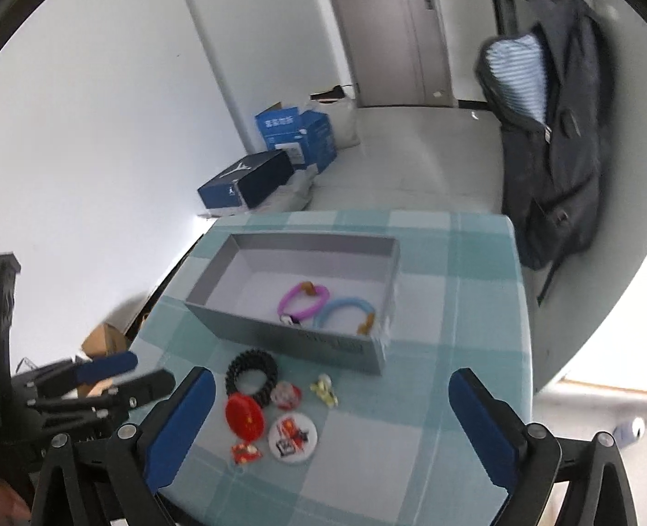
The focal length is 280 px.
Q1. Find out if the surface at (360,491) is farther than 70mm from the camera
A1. Yes.

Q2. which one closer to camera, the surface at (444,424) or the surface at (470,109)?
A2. The surface at (444,424).

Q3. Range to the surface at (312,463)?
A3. 172mm.

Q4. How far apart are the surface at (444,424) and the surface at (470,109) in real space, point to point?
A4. 2363mm.

